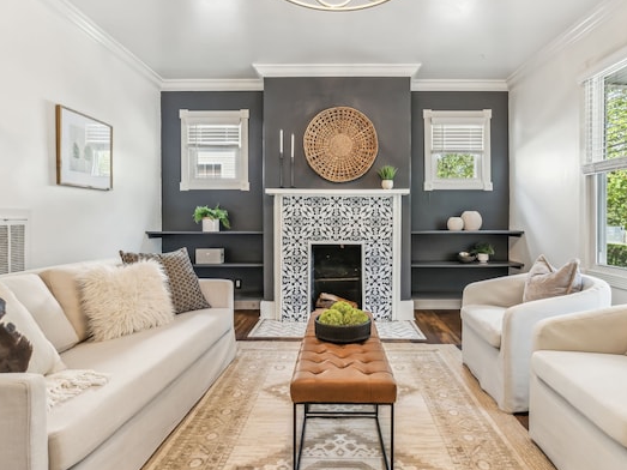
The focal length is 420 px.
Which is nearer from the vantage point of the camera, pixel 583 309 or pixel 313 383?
pixel 313 383

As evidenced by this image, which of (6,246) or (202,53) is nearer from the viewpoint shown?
(6,246)

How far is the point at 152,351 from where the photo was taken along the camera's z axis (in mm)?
2216

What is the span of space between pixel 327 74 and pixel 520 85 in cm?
224

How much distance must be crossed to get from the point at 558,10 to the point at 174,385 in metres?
3.91

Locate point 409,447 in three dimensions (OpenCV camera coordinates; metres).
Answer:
(0.48, 1.07, 2.08)

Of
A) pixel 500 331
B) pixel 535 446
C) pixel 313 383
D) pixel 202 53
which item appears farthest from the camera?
pixel 202 53

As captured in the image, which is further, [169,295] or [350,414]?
[169,295]

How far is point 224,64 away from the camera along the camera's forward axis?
15.0 feet

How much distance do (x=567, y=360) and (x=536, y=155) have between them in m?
3.11

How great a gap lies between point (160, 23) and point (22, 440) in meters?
3.38

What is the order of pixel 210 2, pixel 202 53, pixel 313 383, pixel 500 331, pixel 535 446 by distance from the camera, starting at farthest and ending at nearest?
pixel 202 53
pixel 210 2
pixel 500 331
pixel 535 446
pixel 313 383

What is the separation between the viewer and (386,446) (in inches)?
82.4

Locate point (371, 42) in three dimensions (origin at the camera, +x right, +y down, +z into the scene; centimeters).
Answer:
(56, -185, 397)

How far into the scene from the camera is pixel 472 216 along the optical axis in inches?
196

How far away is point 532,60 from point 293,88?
2601 mm

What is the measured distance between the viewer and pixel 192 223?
5.33 meters

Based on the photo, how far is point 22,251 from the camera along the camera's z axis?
2.95 m

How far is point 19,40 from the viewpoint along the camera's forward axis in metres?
2.92

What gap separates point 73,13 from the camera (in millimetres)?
3423

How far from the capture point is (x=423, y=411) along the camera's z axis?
2467 mm

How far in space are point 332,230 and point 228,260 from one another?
1475mm

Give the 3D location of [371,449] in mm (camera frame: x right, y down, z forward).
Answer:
(287, 1058, 2063)
